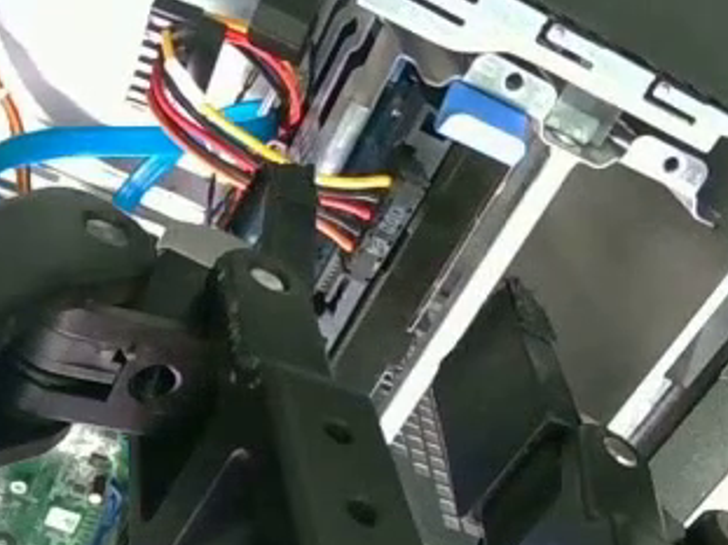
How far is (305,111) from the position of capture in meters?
0.24

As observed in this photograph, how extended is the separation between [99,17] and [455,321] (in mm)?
184

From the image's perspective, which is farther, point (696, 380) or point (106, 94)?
point (106, 94)

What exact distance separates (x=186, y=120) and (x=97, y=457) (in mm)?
233

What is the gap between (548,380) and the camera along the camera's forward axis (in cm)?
13.0

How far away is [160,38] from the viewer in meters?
0.18

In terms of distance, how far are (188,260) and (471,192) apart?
3.26 inches

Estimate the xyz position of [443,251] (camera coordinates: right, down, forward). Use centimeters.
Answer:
(1.6, -0.4, 19.0)

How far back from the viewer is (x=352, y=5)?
243mm

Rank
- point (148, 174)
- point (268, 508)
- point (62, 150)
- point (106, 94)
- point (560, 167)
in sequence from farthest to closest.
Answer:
point (106, 94), point (148, 174), point (62, 150), point (560, 167), point (268, 508)

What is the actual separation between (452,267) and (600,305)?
0.07 metres

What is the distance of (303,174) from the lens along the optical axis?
14.7cm

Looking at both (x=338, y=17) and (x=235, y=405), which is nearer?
(x=235, y=405)

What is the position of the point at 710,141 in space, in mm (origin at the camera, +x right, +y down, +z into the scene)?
(61, -23, 167)

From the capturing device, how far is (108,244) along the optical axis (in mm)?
107

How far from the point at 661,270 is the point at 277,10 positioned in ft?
0.39

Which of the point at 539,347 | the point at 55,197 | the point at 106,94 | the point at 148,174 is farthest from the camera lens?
the point at 106,94

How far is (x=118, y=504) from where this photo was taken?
36.7cm

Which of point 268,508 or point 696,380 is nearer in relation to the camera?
point 268,508

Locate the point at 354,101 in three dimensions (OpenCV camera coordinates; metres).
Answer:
(-0.002, -0.033, 0.182)

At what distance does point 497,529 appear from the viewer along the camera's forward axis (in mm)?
122

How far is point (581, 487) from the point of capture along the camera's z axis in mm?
110
